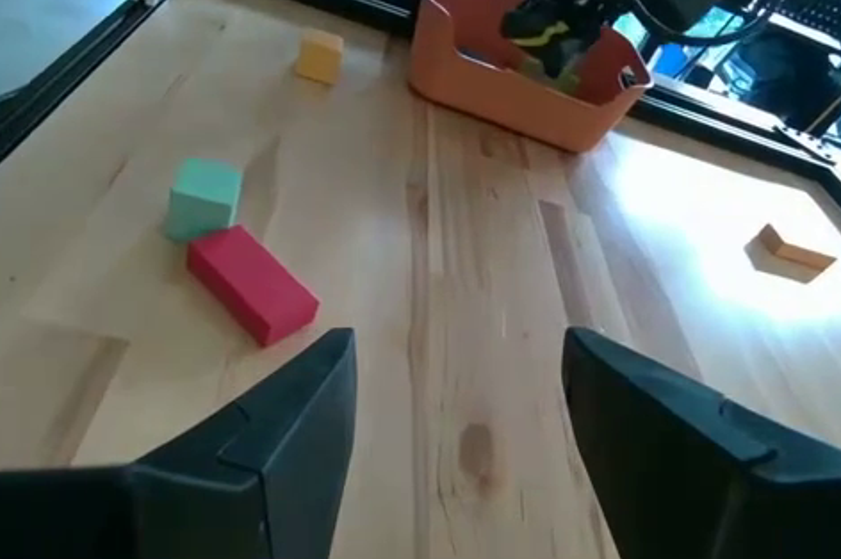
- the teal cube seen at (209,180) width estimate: 3.1 centimetres.
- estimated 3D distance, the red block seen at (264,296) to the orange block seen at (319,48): 24.9 centimetres.
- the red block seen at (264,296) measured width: 3.1 centimetres.
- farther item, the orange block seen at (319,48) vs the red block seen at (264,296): The orange block.
